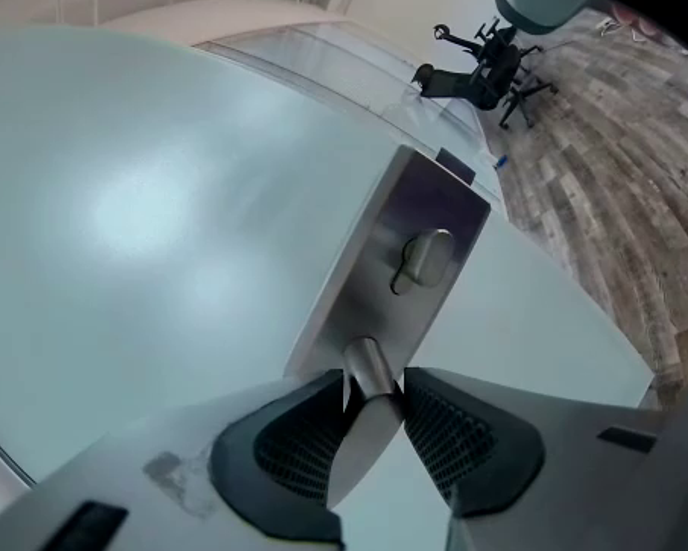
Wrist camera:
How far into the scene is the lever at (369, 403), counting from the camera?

10 cm

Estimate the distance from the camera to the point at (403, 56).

241 cm

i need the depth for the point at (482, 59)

130 cm

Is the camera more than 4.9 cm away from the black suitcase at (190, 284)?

The camera can't see the black suitcase from here.

